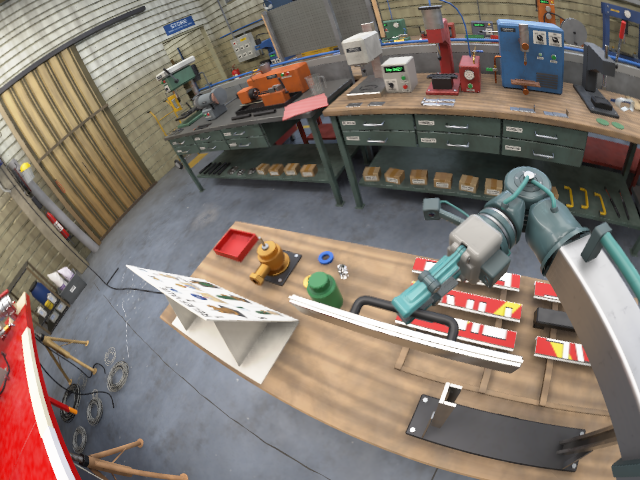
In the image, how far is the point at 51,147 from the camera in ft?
8.758

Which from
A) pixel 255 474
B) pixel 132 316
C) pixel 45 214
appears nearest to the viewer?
pixel 255 474

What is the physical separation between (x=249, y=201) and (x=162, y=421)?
217.5cm

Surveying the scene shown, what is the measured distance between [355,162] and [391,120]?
124.1 cm

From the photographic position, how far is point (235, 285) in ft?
2.912

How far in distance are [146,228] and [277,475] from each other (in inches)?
130.41

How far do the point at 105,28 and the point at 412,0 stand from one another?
4620mm

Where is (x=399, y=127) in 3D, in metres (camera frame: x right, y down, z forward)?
(0.469, -0.663, 1.573)

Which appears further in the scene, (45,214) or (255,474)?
(45,214)

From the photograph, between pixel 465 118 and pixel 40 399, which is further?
pixel 465 118

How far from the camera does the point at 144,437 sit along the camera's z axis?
1374 millimetres

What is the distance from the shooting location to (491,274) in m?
0.283

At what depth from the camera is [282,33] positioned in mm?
2164

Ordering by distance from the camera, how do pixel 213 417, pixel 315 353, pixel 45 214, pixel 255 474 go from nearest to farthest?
pixel 315 353 < pixel 255 474 < pixel 213 417 < pixel 45 214

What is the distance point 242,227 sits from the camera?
1.094 meters

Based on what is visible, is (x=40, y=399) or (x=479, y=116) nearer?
(x=40, y=399)

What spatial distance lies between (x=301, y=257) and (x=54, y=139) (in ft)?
14.369

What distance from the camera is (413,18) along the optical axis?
9.832ft

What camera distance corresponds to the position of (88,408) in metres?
1.588

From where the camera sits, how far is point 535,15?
207.5 cm

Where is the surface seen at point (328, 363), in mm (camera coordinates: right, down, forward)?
(20, 284, 624)

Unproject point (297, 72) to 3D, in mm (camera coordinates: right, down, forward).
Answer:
(-180, -1338, 2041)

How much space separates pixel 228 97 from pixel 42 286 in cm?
343.5
